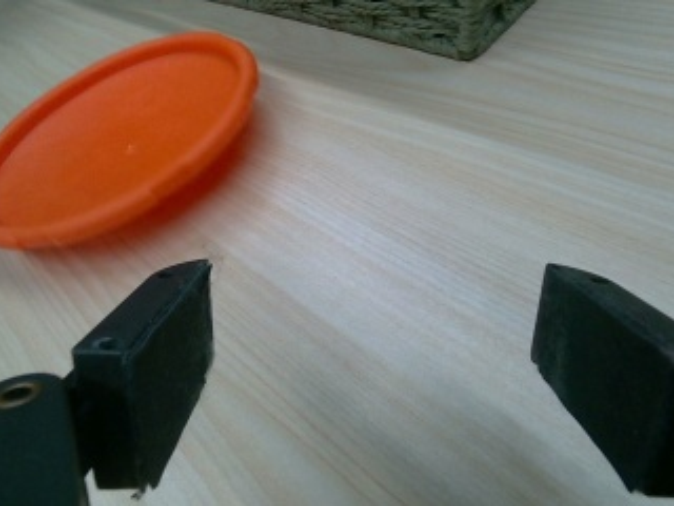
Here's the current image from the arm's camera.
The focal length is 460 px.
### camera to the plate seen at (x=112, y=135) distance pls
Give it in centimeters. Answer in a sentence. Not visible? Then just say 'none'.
The distance from the camera to the plate seen at (x=112, y=135) is 23.6 centimetres.

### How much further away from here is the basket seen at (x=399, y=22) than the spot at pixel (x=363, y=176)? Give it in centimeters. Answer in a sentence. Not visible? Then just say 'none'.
From the viewpoint, the basket seen at (x=399, y=22) is farther than the spot at pixel (x=363, y=176) by approximately 4.0 centimetres.

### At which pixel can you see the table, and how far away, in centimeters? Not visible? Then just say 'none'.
(x=470, y=211), 16.5 centimetres

